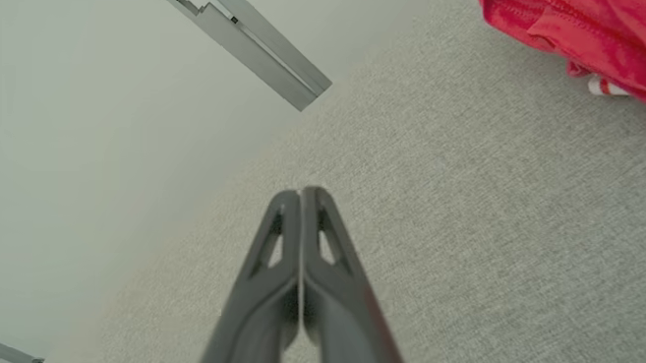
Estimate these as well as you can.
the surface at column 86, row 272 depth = 1015 mm.
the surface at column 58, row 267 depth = 998 mm.
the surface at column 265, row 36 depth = 730 mm.
